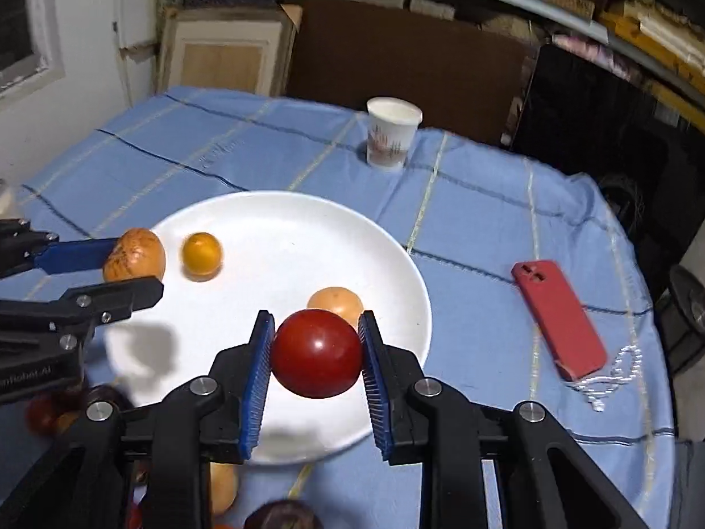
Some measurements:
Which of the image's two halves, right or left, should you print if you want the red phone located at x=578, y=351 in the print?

right

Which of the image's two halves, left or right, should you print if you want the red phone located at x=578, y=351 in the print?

right

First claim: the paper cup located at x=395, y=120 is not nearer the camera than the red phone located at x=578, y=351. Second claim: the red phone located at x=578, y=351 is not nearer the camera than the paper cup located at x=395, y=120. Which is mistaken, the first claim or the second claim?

the second claim

